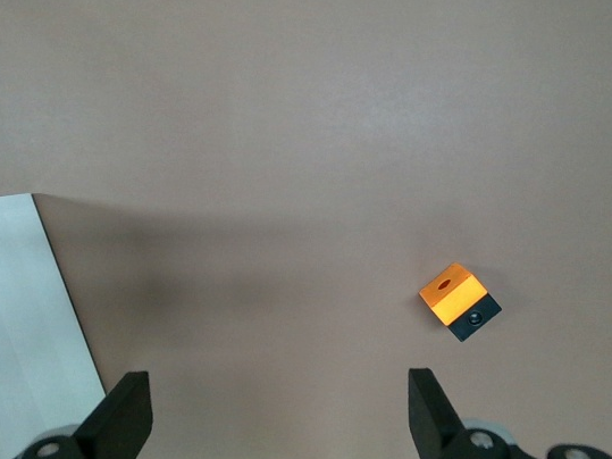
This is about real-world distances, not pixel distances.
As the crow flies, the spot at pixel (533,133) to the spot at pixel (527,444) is 491 millimeters.
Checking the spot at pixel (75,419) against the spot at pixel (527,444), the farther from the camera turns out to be the spot at pixel (527,444).
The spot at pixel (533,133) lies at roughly 620 millimeters from the camera.
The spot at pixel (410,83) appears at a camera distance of 613 millimeters.
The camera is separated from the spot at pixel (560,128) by 618 millimeters.
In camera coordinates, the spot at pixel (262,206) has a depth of 648 millimeters.
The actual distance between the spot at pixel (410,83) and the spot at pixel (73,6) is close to 486 millimeters.
